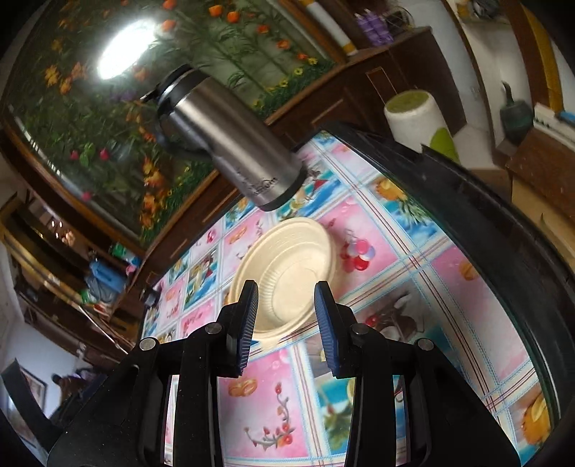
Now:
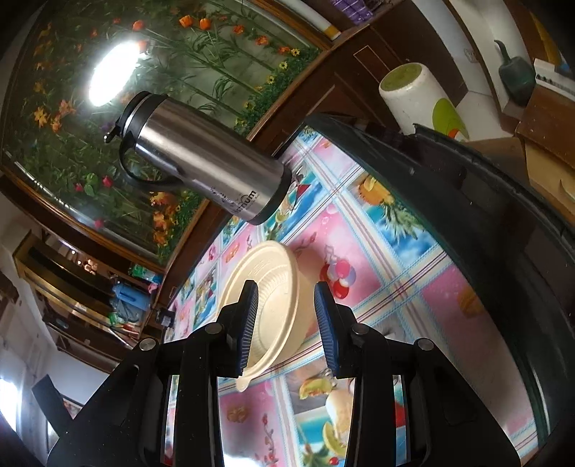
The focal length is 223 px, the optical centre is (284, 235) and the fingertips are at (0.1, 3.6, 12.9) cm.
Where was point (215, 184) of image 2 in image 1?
[239, 165]
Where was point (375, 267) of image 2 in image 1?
[391, 245]
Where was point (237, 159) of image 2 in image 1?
[263, 147]
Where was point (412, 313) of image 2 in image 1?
[424, 278]
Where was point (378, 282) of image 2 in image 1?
[395, 257]
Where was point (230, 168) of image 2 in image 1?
[255, 154]
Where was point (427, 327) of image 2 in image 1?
[437, 288]
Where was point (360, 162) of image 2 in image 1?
[378, 167]
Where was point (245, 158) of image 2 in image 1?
[270, 147]
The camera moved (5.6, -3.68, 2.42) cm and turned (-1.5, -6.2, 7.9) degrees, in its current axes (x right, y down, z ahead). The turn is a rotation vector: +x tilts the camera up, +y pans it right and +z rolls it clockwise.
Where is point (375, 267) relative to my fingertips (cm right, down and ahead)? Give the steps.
In image 1: (391, 245)
Lens distortion: too large to triangulate
Estimated depth ≈ 16.7 cm
Right of the camera ≈ 7.3 cm
Down from the camera ≈ 2.6 cm
From the fingertips = (right, down, depth) - fingertips = (7.3, 2.6, 16.7) - (0.1, 3.6, 12.9) = (7.2, -1.0, 3.8) cm
Between the fingers? no
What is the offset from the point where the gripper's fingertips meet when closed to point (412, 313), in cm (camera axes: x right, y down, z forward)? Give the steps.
In image 1: (424, 278)
Lens distortion: too large to triangulate
Estimated depth ≈ 12.4 cm
Right of the camera ≈ 8.5 cm
Down from the camera ≈ 5.2 cm
From the fingertips = (right, down, depth) - fingertips = (8.5, 5.2, 12.4) - (0.1, 3.6, 12.9) = (8.4, 1.6, -0.5) cm
Between the fingers? no
